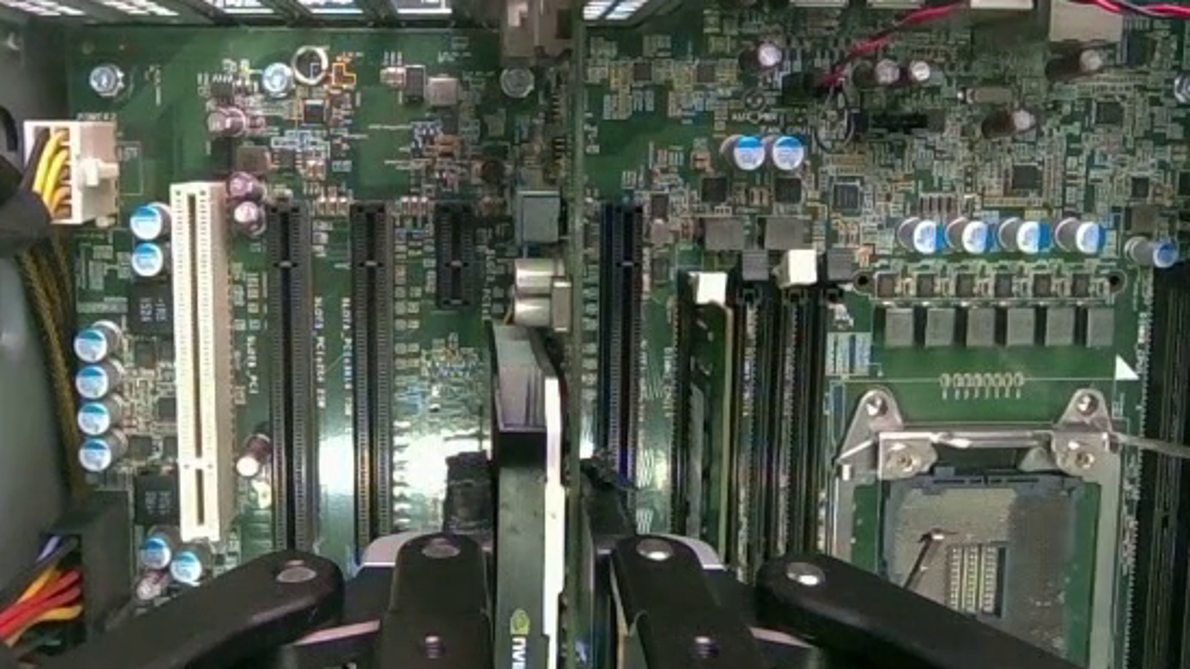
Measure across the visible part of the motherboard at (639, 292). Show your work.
Physical size ≈ 27.4 cm
Endpoints: (76, 248), (1152, 333)
Apparent size = √((1152 - 76)² + (333 - 248)²) = 1079 px
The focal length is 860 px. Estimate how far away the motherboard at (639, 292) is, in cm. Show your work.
Distance = focal length · physical size / apparent size = 860 · 27.4 / 1079 = 21.8 cm
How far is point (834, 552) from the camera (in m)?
0.220
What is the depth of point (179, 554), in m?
0.212
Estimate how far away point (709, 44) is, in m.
0.211
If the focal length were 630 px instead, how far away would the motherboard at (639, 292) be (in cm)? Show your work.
Distance = focal length · physical size / apparent size = 630 · 27.4 / 1079 = 16.0 cm
